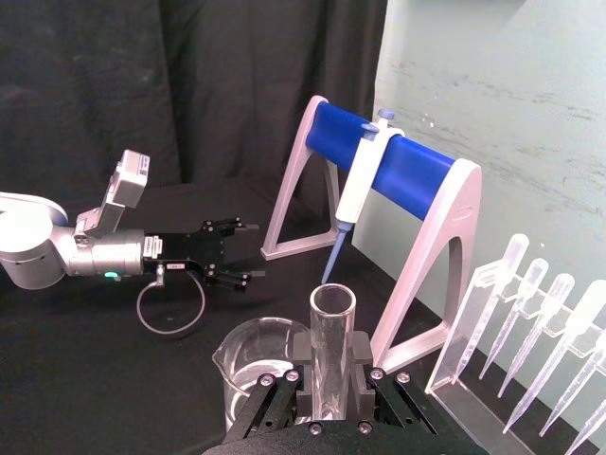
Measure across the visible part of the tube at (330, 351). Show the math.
Actual size ≈ 1.4 cm
Edge pixels: (311, 351), (348, 351)
Size in pixels = 348 − 311 = 37 px
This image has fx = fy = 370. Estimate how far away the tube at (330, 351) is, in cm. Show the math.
Depth = focal length × actual size / size in pixels = 370 × 1.4 / 37 = 14.0 cm
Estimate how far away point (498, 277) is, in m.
0.358
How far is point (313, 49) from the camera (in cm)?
84.6
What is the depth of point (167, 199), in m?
0.815
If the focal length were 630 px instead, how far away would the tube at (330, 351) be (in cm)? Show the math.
Depth = focal length × actual size / size in pixels = 630 × 1.4 / 37 = 23.8 cm
